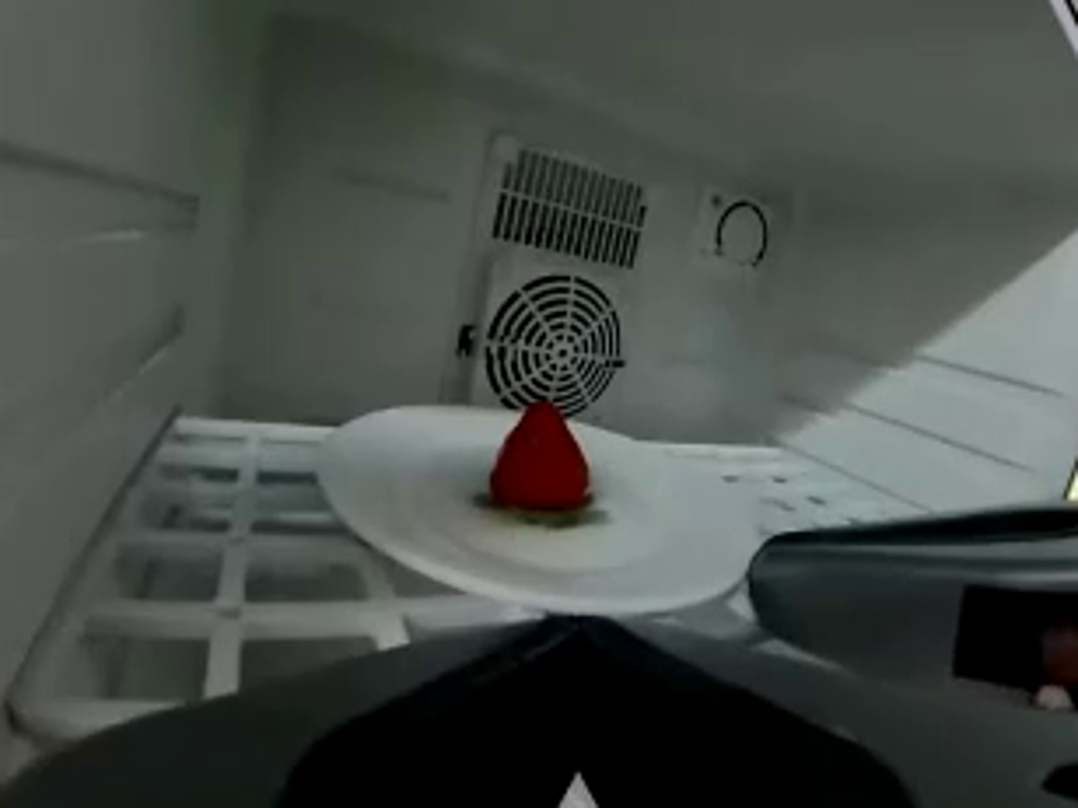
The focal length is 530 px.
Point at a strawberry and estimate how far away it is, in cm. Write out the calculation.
Pixel: (544, 470)
Endpoints: (540, 404), (540, 508)
Size in pixels = 508 - 404 = 104 px
Physical size ~ 3.5 cm
Depth = focal length * physical size / size in pixels = 530 * 3.5 / 104 = 17.8 cm
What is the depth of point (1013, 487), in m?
0.219
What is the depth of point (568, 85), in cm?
23.2
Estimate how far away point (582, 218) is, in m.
0.272
